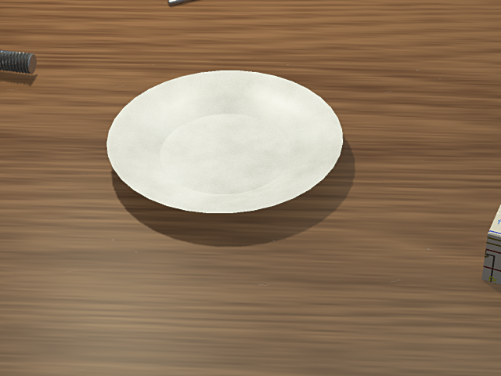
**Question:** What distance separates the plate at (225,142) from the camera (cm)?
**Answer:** 86.0 cm

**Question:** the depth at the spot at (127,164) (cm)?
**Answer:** 82.5 cm

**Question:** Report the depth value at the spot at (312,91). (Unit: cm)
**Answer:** 91.3 cm

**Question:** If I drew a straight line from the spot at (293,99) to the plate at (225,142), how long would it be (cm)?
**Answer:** 6.2 cm

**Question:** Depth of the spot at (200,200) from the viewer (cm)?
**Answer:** 80.0 cm

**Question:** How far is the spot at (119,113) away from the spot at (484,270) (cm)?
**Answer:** 28.2 cm

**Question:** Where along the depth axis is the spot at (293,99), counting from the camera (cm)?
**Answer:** 88.1 cm

